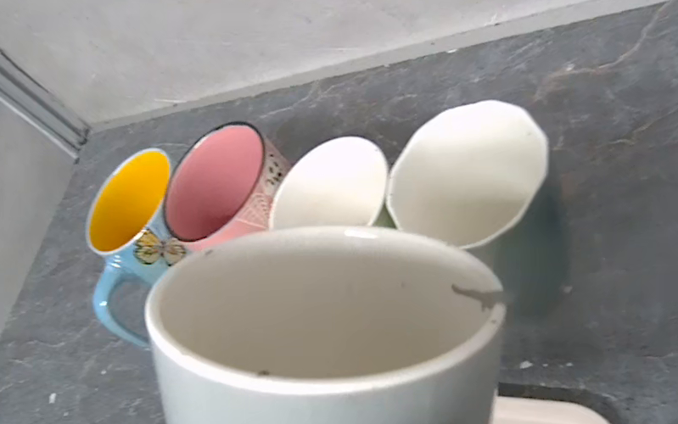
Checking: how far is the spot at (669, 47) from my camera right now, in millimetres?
approximately 405 millimetres
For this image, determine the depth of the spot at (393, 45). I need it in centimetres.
approximately 57 centimetres
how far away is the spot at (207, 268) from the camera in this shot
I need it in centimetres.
approximately 13 centimetres
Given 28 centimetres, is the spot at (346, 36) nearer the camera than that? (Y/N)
N
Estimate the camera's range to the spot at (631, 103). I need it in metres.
approximately 0.40 metres
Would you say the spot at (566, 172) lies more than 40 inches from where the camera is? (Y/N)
N
